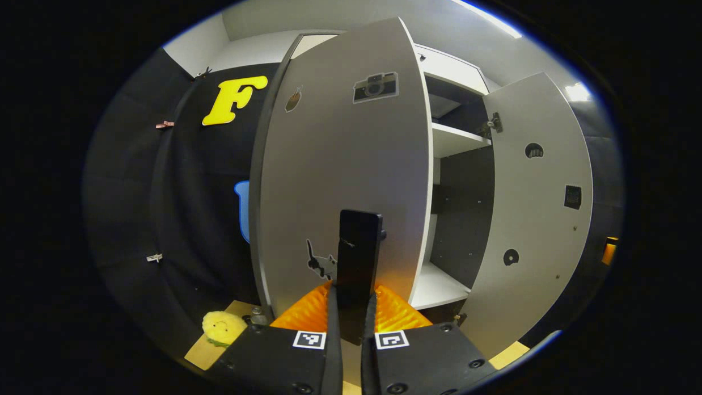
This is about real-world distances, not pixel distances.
Length of the straight line joining point [280, 172] and point [248, 145]? Tell me briefly.
The 3D distance between point [280, 172] and point [248, 145] comes to 51.7 cm.

For this image, determine the depth of point [280, 172]. Use a full sentence.
In this image, the depth of point [280, 172] is roughly 23.1 cm.

Camera-to-point [327, 117] range? Tell me briefly.
The image puts point [327, 117] at a depth of 17.7 cm.

